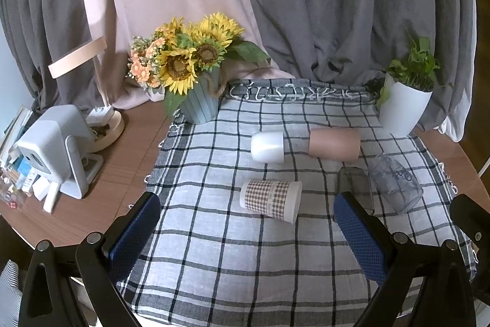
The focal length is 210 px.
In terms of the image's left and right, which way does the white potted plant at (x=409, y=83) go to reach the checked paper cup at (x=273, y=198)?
Left

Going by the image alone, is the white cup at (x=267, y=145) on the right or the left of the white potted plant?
Left

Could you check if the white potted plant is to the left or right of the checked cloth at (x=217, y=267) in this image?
Right

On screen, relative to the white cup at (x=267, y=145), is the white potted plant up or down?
Up

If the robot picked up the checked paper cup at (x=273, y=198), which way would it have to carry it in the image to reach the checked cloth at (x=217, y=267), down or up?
Down

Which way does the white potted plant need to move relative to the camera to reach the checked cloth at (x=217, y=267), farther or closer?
Closer

